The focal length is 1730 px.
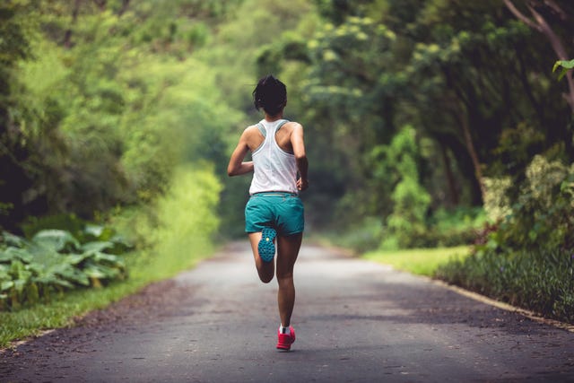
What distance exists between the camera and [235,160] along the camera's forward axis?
1554cm

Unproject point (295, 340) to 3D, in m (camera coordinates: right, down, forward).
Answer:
(0.08, 1.47, 17.12)

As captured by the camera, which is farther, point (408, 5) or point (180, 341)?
point (408, 5)

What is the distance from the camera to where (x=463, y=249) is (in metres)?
47.9

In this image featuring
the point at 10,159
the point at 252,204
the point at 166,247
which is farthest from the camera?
the point at 166,247

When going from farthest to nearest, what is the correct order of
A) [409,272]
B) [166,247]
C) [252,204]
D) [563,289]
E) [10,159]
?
[166,247], [409,272], [10,159], [563,289], [252,204]

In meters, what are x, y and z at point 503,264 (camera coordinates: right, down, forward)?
(3.26, 1.09, 26.08)

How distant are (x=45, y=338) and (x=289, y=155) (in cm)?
446

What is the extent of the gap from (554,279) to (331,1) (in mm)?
40209

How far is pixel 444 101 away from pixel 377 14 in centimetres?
511

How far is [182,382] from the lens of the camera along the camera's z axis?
1249 centimetres

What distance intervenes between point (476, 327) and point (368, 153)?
51.3m

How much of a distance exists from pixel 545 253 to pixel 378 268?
2111 centimetres

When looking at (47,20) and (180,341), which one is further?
(47,20)

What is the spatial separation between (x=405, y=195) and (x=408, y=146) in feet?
6.51

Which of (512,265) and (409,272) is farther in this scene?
(409,272)

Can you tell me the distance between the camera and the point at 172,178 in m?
44.8

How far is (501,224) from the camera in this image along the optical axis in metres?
30.7

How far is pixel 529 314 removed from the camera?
66.1ft

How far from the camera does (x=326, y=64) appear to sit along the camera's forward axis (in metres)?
58.5

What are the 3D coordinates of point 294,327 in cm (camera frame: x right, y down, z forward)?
(9, 152, 1934)

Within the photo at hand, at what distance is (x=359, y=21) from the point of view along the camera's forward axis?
5528 centimetres

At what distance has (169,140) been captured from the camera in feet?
172
